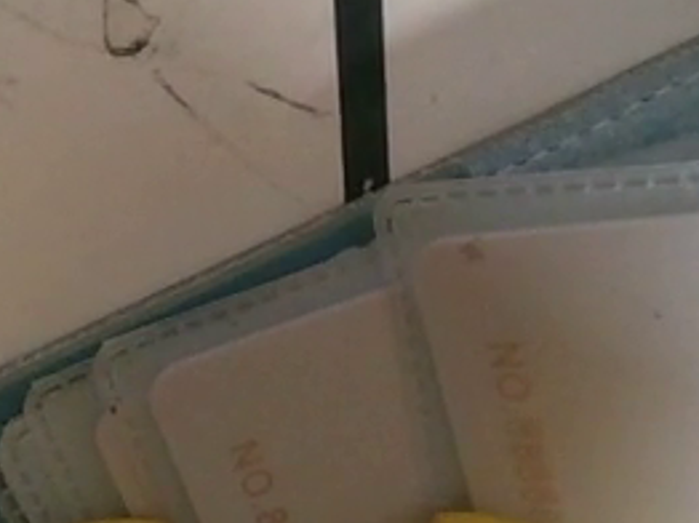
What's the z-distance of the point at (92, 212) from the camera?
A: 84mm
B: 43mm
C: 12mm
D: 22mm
A
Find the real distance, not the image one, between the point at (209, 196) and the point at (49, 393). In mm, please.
20mm
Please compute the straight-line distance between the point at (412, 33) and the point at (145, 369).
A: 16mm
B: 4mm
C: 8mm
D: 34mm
D
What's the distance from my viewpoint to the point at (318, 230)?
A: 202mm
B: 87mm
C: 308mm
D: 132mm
B
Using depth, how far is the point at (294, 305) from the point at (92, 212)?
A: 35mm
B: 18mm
B
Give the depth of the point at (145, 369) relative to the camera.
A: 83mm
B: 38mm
A
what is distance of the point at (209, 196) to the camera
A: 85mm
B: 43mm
A
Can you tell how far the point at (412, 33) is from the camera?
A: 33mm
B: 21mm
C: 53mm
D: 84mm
D
